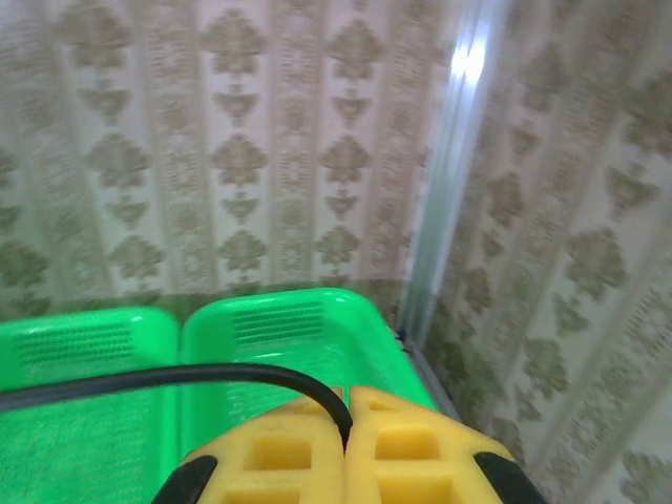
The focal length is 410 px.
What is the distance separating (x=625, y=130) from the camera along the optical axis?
0.336 metres

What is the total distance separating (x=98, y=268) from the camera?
1.793 feet

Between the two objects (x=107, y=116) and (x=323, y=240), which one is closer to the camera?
(x=107, y=116)

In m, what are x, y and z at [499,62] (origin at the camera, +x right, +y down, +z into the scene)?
(0.190, -0.225, 0.483)

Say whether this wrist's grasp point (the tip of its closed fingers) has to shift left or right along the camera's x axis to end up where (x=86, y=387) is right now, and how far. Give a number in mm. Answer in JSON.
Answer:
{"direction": "left", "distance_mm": 45}

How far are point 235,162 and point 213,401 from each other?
30.4 centimetres

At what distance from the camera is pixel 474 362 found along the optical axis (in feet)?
1.884

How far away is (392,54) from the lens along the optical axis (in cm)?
49.9

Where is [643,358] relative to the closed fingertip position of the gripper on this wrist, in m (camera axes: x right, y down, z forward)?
(0.248, 0.052, 0.239)

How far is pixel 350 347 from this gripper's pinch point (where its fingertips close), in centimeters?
54.3

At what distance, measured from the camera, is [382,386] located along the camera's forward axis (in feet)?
1.759

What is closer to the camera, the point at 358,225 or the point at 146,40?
the point at 146,40

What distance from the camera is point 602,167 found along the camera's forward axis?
35.8cm

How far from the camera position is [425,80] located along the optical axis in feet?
1.727

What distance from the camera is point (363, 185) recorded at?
22.94 inches

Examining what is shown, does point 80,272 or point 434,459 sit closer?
point 434,459

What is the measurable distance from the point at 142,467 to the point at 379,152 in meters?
0.484

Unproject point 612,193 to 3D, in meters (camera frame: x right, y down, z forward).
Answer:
(0.236, -0.050, 0.351)

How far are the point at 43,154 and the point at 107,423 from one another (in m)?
0.331

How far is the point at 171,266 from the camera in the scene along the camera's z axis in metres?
0.572

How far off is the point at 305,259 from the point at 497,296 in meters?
0.277

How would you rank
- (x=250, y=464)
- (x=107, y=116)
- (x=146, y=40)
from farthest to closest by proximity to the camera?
(x=107, y=116), (x=146, y=40), (x=250, y=464)

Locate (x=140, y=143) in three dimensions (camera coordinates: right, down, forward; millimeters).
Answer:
(-235, -128, 481)

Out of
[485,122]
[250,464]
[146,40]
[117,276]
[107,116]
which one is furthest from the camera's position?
[117,276]

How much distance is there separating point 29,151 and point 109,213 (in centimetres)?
10.5

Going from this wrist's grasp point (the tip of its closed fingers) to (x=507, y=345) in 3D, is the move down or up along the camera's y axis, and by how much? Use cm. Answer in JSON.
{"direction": "down", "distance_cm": 8.0}

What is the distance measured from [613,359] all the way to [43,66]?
62.3 centimetres
